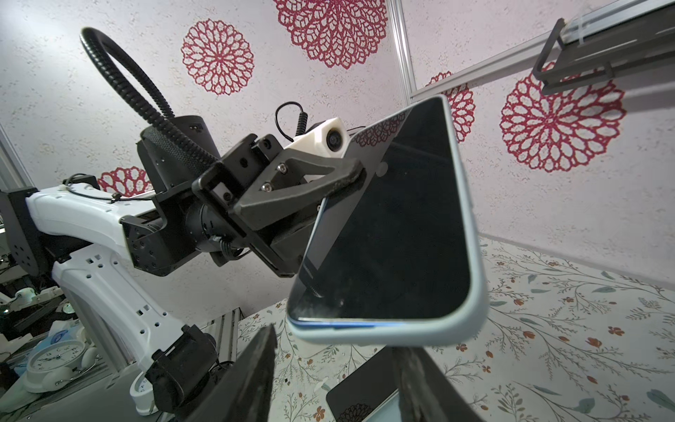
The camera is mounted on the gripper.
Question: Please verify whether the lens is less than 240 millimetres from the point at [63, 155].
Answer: No

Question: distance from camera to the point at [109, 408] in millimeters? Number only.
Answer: 503

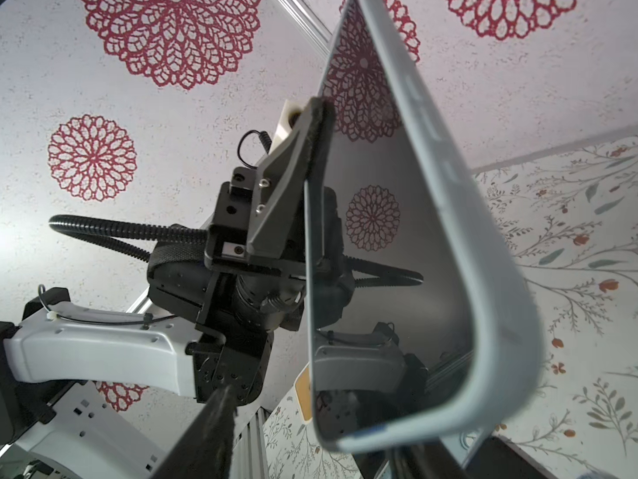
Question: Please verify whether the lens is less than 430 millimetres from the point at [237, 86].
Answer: No

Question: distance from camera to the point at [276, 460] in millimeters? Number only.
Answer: 539

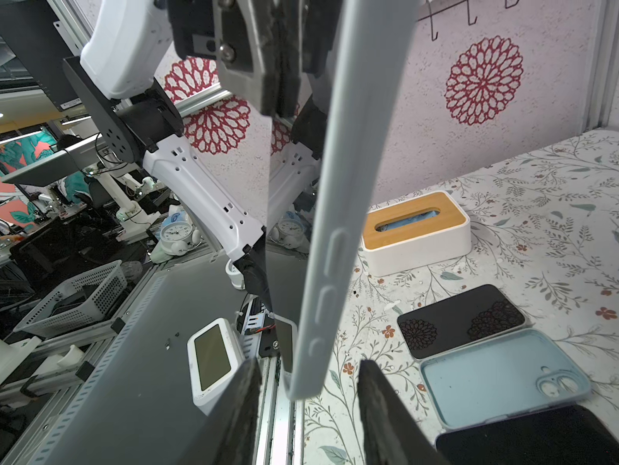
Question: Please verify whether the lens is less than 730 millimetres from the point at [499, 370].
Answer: Yes

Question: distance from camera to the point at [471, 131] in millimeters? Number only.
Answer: 659

